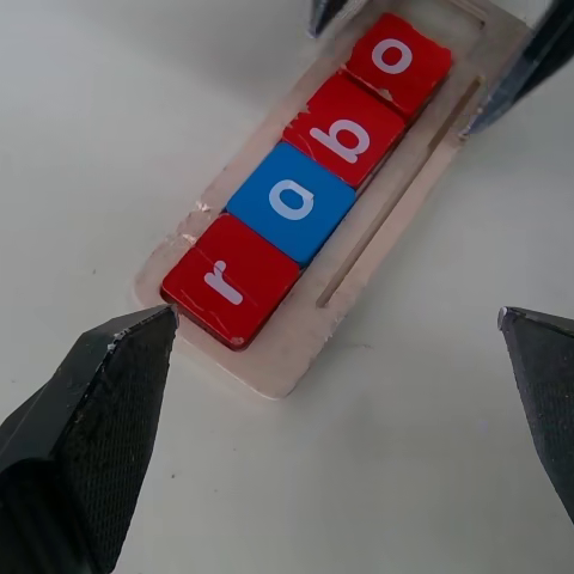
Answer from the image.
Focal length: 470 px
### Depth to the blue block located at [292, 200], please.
14.8 centimetres from the camera.

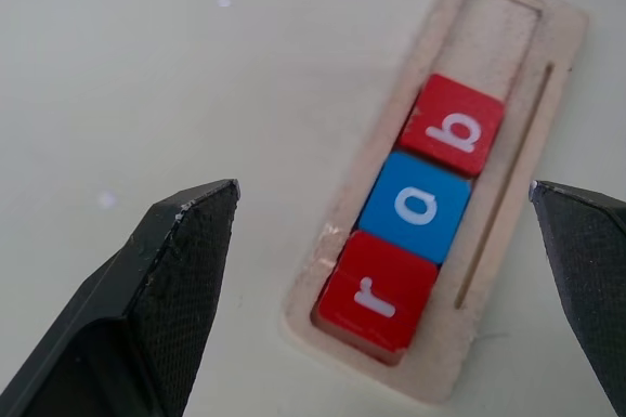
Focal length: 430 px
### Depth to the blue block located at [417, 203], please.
14.6 centimetres from the camera.

